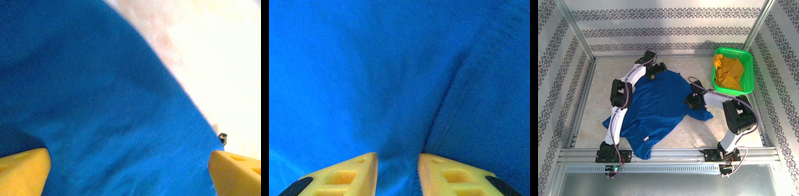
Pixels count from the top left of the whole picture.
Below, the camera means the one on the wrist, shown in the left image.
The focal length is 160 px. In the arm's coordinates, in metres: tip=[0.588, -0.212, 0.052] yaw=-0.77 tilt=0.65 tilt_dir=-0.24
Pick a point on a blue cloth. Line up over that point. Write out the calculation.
Blue cloth: at (89, 89)
Where the gripper would land: (107, 141)
Offset right in the picture ≈ -0.013 m
Offset up in the picture ≈ 0.039 m
Picture right, in the arm's axes = (cos(yaw), sin(yaw)) = (cos(-0.77), sin(-0.77)) = (0.718, -0.696)
Picture up, in the arm's axes = (-sin(yaw), cos(yaw)) = (0.696, 0.718)
Move = offset right × picture right + offset up × picture up = -0.013 × (0.718, -0.696) + 0.039 × (0.696, 0.718) = (0.018, 0.037) m
Target = tip + move = (0.588, -0.212) + (0.018, 0.037) = (0.606, -0.175) m
Length of the move = √(0.018² + 0.037²) = 0.041 m
Lined up already (within 0.02 m)? 0.041 ≥ 0.02, so no
